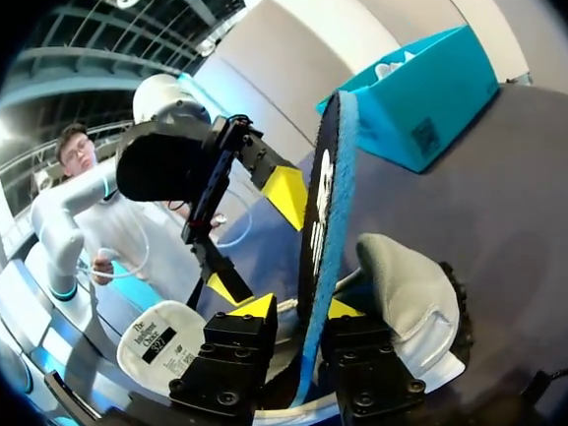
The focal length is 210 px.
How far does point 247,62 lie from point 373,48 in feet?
3.47

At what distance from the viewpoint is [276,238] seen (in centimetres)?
47.6

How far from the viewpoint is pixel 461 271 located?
0.12m

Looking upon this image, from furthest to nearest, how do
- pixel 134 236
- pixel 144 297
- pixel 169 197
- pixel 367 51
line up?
pixel 144 297, pixel 367 51, pixel 134 236, pixel 169 197

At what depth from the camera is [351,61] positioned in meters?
1.17

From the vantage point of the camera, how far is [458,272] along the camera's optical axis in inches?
5.01

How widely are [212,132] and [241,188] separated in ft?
6.60

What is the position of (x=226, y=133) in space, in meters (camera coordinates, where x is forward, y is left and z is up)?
(0.141, 0.043, 0.059)

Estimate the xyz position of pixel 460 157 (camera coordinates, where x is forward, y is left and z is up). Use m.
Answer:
(0.198, -0.236, 0.078)

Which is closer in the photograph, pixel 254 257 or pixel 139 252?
pixel 254 257

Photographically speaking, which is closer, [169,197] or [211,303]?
[169,197]

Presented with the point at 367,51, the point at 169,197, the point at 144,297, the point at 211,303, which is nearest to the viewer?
the point at 169,197

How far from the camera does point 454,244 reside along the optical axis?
14.7 centimetres

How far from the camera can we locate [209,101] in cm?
138.7

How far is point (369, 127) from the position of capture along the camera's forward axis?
297 millimetres

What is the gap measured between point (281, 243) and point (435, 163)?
12.99 inches

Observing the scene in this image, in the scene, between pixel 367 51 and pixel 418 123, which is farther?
pixel 367 51

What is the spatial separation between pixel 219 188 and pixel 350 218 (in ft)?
0.68

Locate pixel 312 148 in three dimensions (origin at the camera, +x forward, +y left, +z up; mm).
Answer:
(1841, -258, 602)

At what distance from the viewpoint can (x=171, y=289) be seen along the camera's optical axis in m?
0.73

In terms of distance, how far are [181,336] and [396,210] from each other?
273 mm

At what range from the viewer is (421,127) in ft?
0.71

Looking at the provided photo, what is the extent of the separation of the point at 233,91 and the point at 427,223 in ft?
6.20
